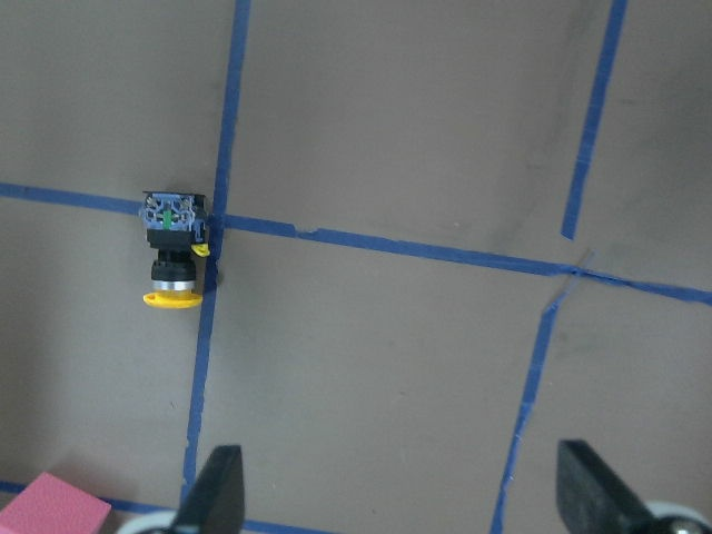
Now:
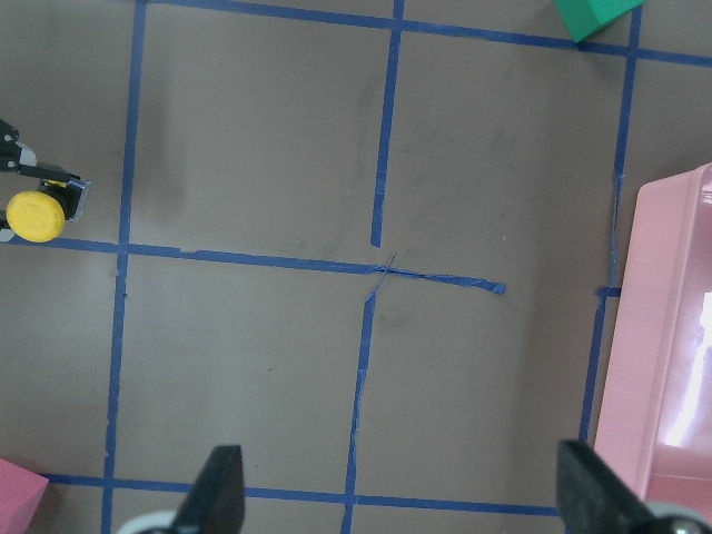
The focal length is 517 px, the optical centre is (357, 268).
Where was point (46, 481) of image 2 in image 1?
[108, 507]
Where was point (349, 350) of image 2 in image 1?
[513, 377]
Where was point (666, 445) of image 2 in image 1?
out of view
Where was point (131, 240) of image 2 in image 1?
[229, 210]
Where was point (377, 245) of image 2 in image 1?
[570, 236]
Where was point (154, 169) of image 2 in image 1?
[264, 111]
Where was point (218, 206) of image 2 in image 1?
[351, 168]
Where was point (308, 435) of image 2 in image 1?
[446, 480]
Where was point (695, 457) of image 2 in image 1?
out of view
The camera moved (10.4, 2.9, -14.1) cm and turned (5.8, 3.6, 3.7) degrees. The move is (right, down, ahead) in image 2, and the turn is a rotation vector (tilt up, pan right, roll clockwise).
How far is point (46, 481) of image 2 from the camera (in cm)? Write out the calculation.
In image 1: (108, 507)
Lens distortion: small
With the camera's turn undone = (108, 507) rotated by (-5.8, -3.6, -3.7) degrees = (70, 602)
Disparity in y = 602 - 481 = 121 px
Pixels from centre = 602 - 268 = 334 px
Depth = (focal length * move down - pixels from centre * move ahead) / disparity = (517 * 2.9 - 334 * (-14.1)) / 121 = (1499.3 - (-4709.4)) / 121 = 6208.7 / 121 = 51.3 cm
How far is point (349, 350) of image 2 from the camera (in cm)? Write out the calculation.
In image 1: (513, 377)
Lens distortion: small
With the camera's turn undone = (513, 377) rotated by (-5.8, -3.6, -3.7) degrees = (490, 421)
Disparity in x = 490 - 349 = 141 px
Pixels from centre = 490 - 357 = 133 px
Depth = (focal length * move right - pixels from centre * move ahead) / disparity = (517 * 10.4 - 133 * (-14.1)) / 141 = (5376.8 - (-1875.3)) / 141 = 7252.1 / 141 = 51.4 cm
